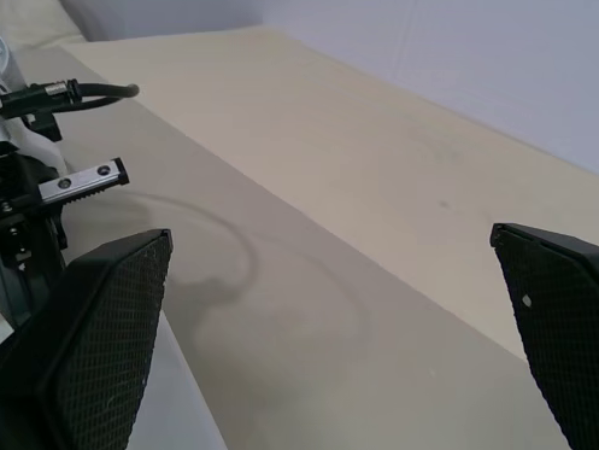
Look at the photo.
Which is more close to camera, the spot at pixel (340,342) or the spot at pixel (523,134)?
The spot at pixel (340,342)
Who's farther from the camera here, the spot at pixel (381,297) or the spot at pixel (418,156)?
The spot at pixel (418,156)
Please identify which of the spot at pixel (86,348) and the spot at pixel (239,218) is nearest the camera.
The spot at pixel (86,348)
